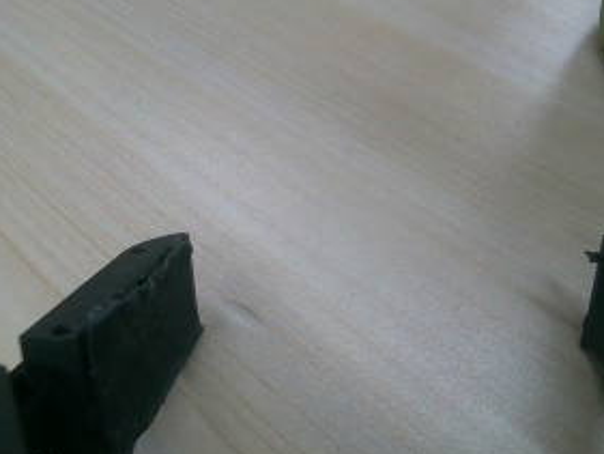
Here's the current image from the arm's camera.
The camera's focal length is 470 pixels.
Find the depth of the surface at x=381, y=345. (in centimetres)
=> Somewhere near 10.0 centimetres.
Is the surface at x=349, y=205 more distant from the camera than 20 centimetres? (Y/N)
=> N
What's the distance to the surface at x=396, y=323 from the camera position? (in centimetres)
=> Close to 10.1 centimetres.
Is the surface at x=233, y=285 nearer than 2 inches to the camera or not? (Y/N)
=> N
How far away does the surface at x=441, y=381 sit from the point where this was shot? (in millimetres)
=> It's 95 millimetres away.
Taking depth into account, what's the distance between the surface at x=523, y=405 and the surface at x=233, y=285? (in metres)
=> Just about 0.067 metres.
